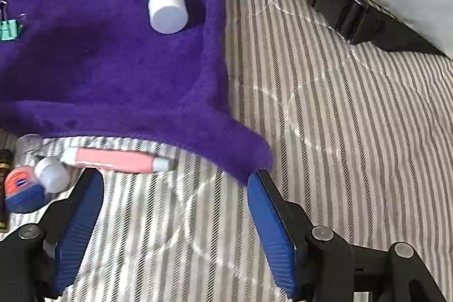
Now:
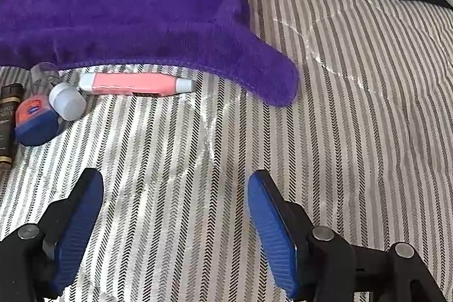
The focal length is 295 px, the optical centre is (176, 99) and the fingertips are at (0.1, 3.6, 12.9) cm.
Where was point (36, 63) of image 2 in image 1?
[21, 135]
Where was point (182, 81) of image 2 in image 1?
[159, 160]
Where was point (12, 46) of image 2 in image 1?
out of view
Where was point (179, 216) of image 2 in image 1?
[156, 288]
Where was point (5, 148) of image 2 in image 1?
out of view
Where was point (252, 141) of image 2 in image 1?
[225, 221]
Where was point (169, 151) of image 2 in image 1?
[148, 228]
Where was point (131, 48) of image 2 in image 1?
[111, 126]
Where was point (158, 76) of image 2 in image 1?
[137, 155]
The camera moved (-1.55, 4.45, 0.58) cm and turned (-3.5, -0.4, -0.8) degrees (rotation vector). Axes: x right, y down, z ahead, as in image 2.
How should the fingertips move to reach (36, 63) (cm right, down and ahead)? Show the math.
Same point in image 1: (21, 135)
Lens distortion: too large to triangulate
Depth by eye: about 24.4 cm
Right of the camera: about -12.7 cm
Down from the camera: about -3.2 cm
From the fingertips = (right, down, depth) - fingertips = (-12.7, -3.2, 24.4) - (0.1, 3.6, 12.9) = (-12.8, -6.8, 11.5) cm
Between the fingers? no
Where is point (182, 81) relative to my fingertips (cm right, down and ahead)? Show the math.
Same point in image 1: (159, 160)
Lens distortion: small
Corrected for the turn = (159, 160) rotated by (3.5, 0.4, 0.8) degrees = (161, 141)
Parallax in y = 141 - 81 = 60 px
Pixels from centre = 141 - 99 = 42 px
Depth = (focal length * move down - pixels from centre * move ahead) / parallax = (295 * 4.45 - 42 * 0.58) / 60 = (1312.75 - 24.36) / 60 = 1288.39 / 60 = 21.5 cm
Right of the camera = (x - centre x) * depth / focal length = (182 - 176) * 21.5 / 295 = 0.4 cm
Down from the camera = (y - centre y) * depth / focal length = (81 - 99) * 21.5 / 295 = -1.3 cm
From the fingertips = (right, down, depth) - fingertips = (0.4, -1.3, 21.5) - (0.1, 3.6, 12.9) = (0.3, -4.9, 8.6) cm
Between the fingers? no
